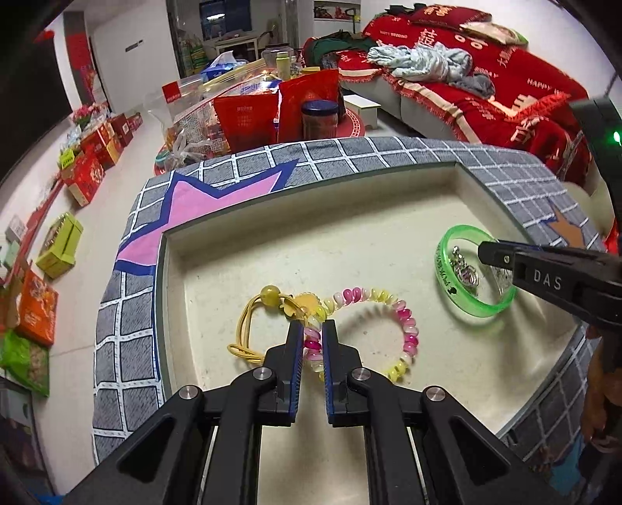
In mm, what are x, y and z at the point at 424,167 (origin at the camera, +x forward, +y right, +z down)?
(201, 107, -96)

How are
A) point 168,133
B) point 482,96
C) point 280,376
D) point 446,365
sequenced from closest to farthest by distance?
point 280,376 → point 446,365 → point 168,133 → point 482,96

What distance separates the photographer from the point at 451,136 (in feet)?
2.965

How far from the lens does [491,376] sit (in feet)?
0.396

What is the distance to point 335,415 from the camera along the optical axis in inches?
2.51

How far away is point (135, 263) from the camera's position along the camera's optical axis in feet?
0.598

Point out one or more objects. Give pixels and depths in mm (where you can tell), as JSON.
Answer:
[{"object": "tray", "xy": [350, 197], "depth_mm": 194}, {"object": "yellow cord bracelet", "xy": [248, 322]}, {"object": "beaded bracelet", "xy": [407, 329]}]

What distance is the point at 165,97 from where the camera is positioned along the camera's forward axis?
17.78 inches

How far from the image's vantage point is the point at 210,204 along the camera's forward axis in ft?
0.742

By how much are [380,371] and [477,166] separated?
320mm

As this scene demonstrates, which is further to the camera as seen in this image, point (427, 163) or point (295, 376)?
point (427, 163)

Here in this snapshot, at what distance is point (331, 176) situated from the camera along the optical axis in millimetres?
246

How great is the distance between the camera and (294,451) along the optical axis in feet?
0.350

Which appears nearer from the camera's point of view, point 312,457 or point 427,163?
point 312,457

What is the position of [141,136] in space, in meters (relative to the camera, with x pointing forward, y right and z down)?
(1.777, -1.826, -1.375)

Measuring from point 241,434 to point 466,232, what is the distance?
0.644 feet

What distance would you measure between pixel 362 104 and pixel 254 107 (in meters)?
1.184

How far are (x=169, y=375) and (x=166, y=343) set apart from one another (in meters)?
0.021
